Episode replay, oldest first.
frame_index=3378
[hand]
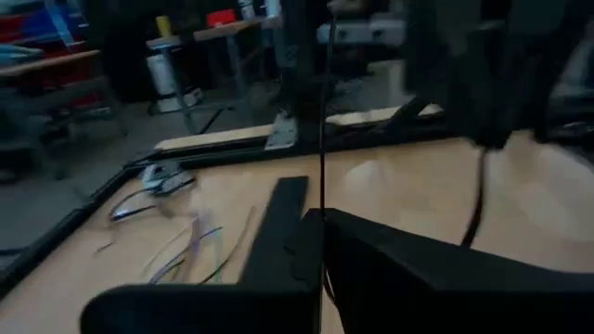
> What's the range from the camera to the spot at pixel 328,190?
42.8 cm
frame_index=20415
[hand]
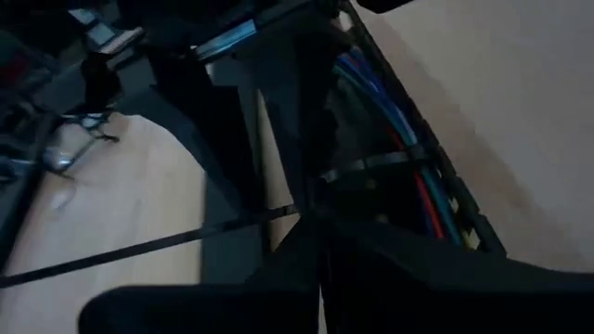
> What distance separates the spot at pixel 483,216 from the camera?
14.3 cm
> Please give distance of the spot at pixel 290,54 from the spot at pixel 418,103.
10.7 cm
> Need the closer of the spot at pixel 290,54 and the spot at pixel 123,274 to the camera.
the spot at pixel 290,54
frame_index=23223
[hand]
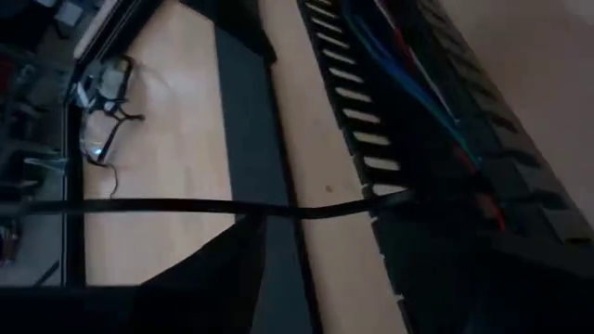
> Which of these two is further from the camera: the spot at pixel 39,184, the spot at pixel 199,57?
the spot at pixel 39,184
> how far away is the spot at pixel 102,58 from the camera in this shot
38.8 cm
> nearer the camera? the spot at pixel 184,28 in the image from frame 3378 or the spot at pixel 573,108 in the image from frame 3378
the spot at pixel 573,108 in the image from frame 3378
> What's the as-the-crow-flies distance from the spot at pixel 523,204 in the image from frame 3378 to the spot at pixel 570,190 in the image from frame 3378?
6.1 cm
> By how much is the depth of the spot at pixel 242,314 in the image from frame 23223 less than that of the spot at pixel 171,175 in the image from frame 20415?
21.7 cm
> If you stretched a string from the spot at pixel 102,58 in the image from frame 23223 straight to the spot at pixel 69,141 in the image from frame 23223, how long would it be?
12.5 cm
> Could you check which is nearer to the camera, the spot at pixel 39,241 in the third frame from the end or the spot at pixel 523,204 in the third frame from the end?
the spot at pixel 523,204 in the third frame from the end
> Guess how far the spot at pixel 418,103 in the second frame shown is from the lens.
19.7 cm
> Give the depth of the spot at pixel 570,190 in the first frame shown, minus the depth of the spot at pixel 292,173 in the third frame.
14.4 cm
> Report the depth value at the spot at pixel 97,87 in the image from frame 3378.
347.0 cm
